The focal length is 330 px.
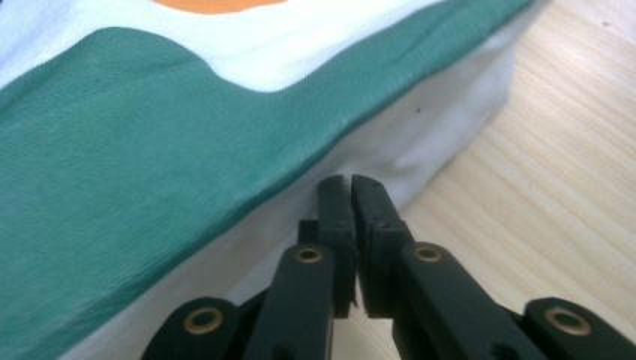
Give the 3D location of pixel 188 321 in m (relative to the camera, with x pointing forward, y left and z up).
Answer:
(0.056, 0.022, -0.024)

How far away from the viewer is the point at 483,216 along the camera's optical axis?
0.448 feet

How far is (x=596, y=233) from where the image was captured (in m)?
0.13

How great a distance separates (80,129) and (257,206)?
93 mm

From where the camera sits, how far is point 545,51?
0.17m

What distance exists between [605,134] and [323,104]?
0.13 m

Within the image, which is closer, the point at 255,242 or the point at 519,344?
the point at 519,344

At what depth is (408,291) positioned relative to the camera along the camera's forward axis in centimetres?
6.4

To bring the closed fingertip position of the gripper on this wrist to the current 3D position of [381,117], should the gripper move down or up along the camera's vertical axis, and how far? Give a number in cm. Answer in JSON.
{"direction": "up", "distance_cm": 3.0}

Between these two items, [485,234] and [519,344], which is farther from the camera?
[485,234]

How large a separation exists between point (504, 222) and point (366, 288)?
0.09m

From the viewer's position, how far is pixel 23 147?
127 mm

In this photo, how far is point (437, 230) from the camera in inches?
5.35

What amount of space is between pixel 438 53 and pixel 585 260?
0.329 ft

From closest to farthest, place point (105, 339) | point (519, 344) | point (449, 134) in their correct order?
1. point (519, 344)
2. point (105, 339)
3. point (449, 134)

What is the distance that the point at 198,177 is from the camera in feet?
0.37

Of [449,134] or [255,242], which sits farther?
[449,134]

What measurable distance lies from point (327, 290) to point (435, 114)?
11.1 cm

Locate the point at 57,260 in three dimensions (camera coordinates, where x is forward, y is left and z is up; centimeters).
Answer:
(9.6, 7.7, -2.4)

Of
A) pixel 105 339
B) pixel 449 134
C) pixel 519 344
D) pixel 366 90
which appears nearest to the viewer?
pixel 519 344

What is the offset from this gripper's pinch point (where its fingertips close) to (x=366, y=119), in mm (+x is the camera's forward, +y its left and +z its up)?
(2, -8, 28)

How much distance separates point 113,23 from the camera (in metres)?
0.18

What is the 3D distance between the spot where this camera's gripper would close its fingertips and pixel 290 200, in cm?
1.8

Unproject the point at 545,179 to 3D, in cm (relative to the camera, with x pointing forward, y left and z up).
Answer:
(14.1, -9.9, 0.0)

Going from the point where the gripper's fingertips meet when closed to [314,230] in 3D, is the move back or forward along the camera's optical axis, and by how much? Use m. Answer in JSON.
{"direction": "back", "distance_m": 0.026}

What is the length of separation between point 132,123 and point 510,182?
0.17 meters

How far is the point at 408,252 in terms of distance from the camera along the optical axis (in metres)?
0.07
